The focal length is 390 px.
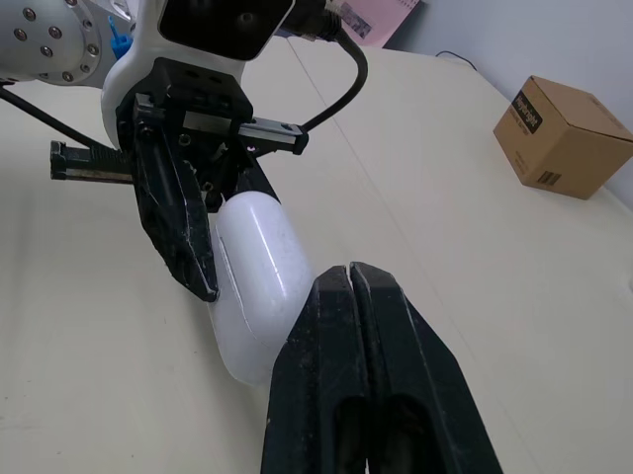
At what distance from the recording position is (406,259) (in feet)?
1.19

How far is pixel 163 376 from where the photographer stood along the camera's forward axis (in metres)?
0.23

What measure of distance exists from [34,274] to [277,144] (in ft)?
0.64

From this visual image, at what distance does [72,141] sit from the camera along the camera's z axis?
31.5 centimetres

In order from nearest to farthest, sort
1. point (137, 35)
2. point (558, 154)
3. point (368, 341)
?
point (368, 341) → point (137, 35) → point (558, 154)

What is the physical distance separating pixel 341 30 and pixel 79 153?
0.379ft

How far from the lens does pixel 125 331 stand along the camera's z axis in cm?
24.3

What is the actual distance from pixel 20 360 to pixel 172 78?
0.19 metres

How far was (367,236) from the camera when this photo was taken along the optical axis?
0.37m

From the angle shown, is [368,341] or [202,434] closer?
[368,341]

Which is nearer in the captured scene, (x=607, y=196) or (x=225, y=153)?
(x=225, y=153)

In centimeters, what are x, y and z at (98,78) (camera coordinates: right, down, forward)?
(-12.3, -8.9, 21.2)

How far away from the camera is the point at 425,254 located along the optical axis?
376 millimetres

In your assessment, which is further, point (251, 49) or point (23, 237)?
point (23, 237)

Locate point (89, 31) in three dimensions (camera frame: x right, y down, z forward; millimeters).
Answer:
(-118, -106, 195)

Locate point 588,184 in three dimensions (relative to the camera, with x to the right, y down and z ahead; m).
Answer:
(0.361, -0.072, 0.510)

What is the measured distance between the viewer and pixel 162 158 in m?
0.14

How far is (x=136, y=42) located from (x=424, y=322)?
145 mm

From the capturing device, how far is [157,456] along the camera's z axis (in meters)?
0.20

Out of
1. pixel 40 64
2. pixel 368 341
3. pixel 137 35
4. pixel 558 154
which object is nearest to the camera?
pixel 368 341

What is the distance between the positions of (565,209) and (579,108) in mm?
130

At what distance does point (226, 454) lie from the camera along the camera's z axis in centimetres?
21.2

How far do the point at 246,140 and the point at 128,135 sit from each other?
0.05 metres
